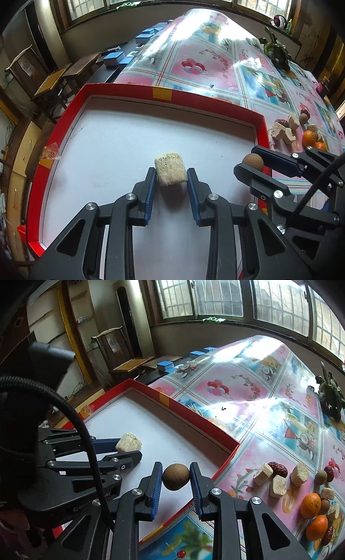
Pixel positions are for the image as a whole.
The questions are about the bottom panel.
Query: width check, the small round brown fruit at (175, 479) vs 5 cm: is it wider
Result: nope
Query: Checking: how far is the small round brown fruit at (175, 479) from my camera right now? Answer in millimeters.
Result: Close to 108 mm.
